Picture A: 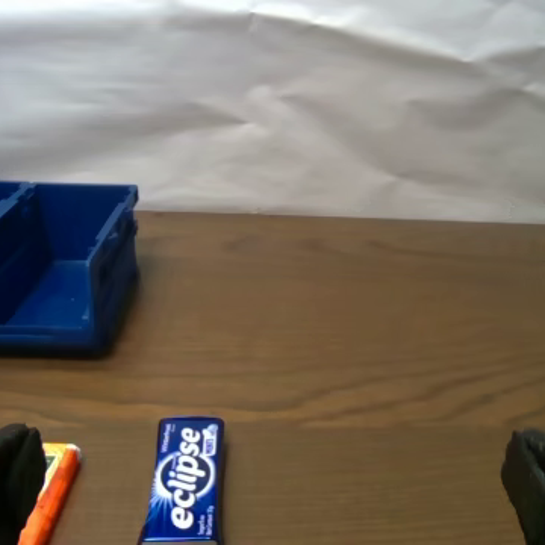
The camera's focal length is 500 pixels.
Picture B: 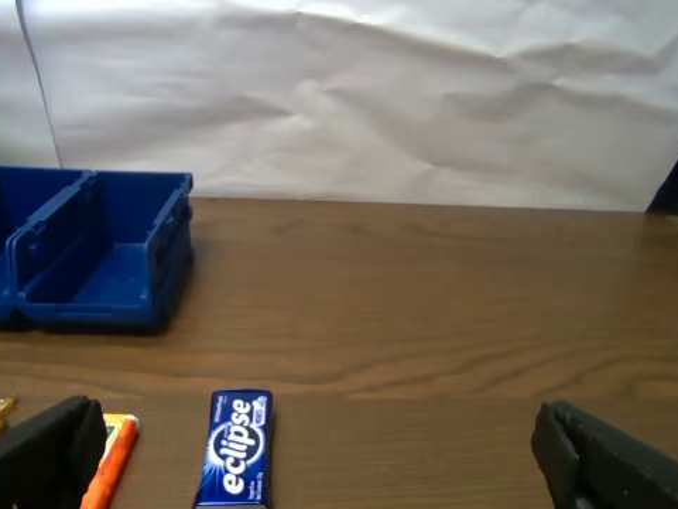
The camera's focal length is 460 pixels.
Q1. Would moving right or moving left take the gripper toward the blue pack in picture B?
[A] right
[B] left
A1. [B] left

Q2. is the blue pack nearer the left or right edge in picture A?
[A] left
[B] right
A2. [A] left

